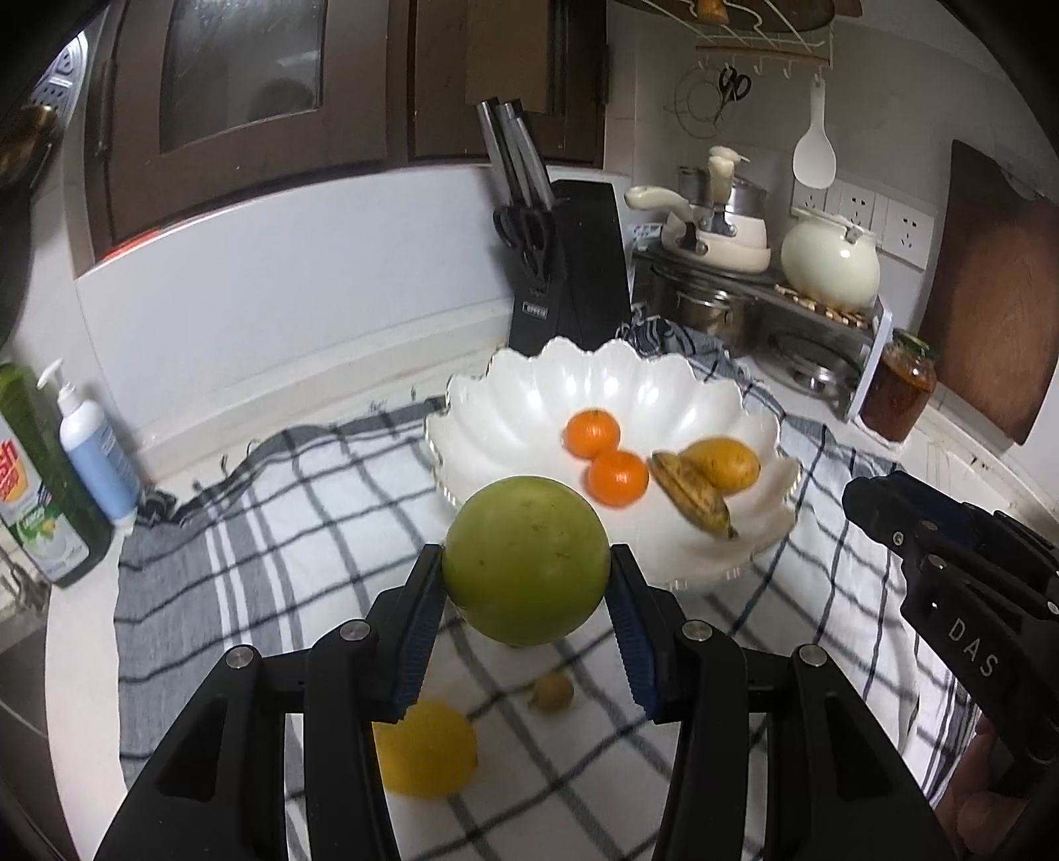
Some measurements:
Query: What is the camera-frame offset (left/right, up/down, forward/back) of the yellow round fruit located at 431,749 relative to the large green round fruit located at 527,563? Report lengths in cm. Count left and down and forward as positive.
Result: +4.1, +10.3, +4.5
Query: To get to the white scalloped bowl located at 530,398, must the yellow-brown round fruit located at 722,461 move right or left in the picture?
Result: left
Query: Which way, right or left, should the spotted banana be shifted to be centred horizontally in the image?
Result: left
